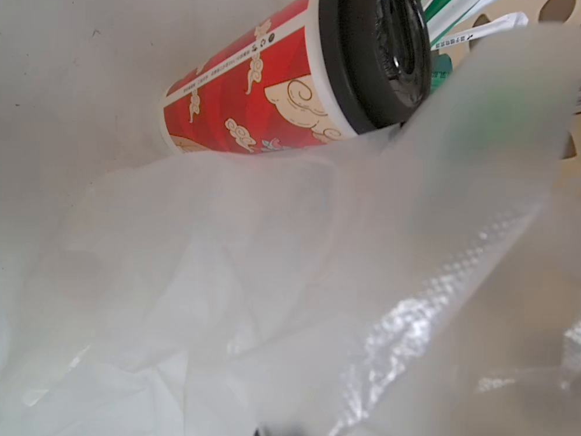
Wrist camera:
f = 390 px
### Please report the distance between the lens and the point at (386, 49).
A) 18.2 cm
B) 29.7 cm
A)

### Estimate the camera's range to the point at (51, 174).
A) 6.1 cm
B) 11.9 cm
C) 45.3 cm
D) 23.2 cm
D)

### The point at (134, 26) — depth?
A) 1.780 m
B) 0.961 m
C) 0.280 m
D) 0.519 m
C)

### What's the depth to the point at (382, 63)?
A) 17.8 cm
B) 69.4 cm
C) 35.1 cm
A)

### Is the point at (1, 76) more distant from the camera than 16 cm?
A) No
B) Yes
B)

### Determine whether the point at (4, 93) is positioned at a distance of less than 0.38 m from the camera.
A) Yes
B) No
A)

